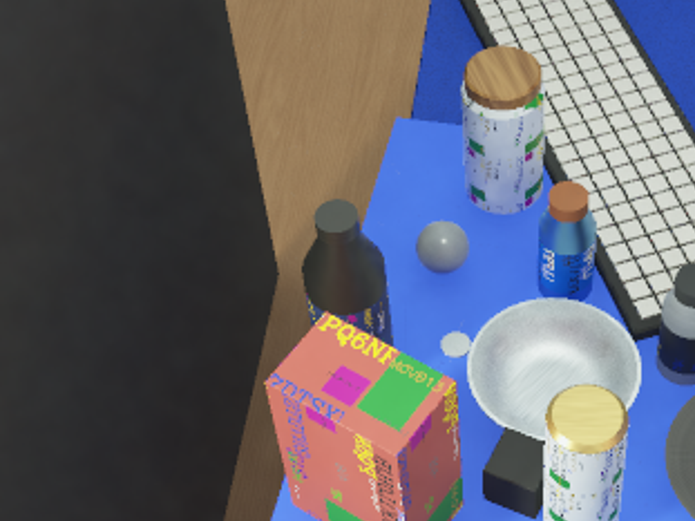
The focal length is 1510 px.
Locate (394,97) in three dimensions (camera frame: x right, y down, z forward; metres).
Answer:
(0.081, -0.279, 2.589)

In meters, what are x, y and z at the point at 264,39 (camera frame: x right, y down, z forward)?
(-0.147, -0.396, 2.708)

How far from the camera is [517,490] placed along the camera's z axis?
1052mm

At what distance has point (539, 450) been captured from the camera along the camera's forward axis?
41.76 inches

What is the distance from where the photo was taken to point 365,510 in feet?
3.351

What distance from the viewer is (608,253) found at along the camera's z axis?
3.917ft

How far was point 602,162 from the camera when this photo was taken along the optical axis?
1255 mm

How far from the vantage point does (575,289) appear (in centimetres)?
117.2

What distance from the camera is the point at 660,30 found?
1372 mm

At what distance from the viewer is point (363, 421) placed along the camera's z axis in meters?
0.948

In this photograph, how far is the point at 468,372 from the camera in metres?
1.113

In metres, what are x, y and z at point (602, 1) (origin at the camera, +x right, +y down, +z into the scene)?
(0.233, -0.237, 1.377)
